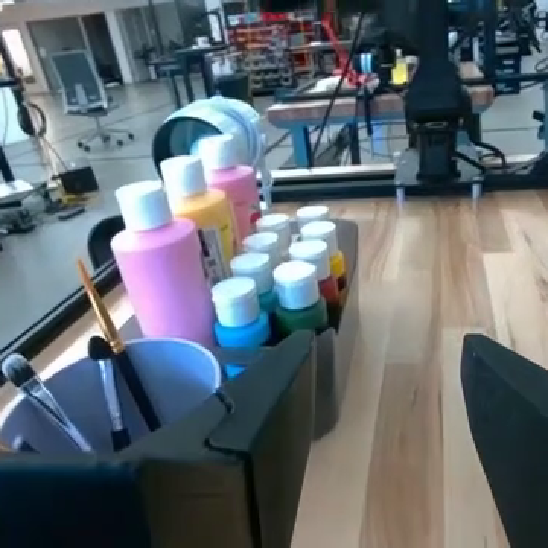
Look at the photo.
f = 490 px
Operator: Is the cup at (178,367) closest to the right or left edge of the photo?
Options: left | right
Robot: left
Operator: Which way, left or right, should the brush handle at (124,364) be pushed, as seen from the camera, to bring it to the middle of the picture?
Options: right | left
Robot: right
